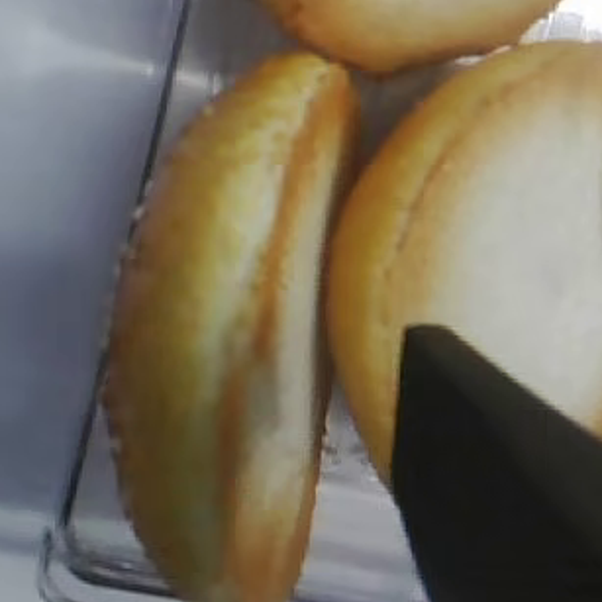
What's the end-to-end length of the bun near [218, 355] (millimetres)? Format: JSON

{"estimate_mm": 79}

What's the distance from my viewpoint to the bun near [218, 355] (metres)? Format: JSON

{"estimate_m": 0.13}

